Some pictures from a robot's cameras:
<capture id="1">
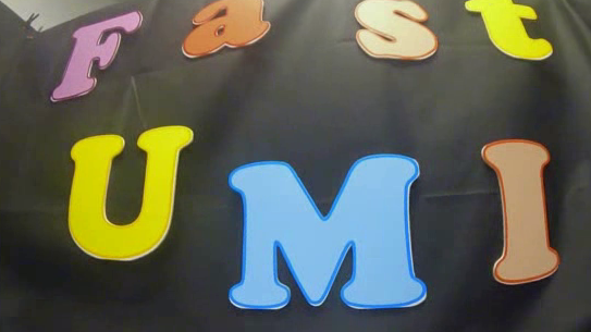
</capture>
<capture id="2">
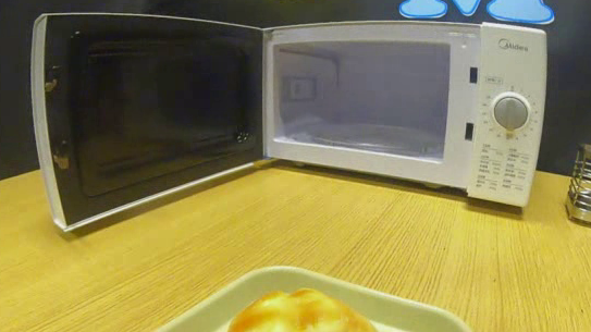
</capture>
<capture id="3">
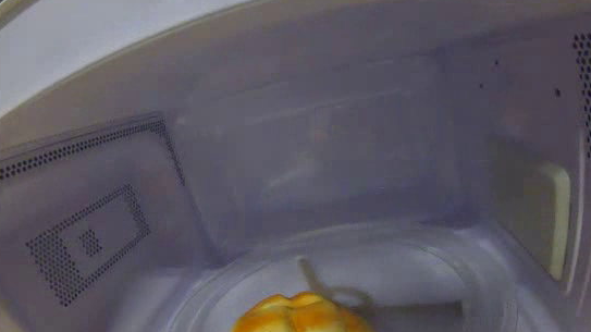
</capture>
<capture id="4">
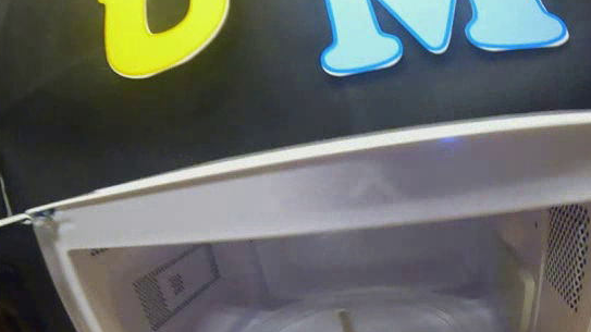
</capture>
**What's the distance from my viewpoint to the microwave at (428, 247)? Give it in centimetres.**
34.0

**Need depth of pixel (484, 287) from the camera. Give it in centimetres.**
29.2

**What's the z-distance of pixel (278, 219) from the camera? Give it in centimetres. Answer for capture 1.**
57.1

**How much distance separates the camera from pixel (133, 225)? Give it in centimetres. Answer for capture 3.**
25.2

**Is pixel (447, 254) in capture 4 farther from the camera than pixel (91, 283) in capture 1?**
nope

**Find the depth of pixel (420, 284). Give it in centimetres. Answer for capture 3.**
20.7

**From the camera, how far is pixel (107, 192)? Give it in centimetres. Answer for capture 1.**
64.5

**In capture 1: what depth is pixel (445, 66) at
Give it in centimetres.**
65.2

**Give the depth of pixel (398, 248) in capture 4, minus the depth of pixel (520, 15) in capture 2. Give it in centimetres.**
-19.6

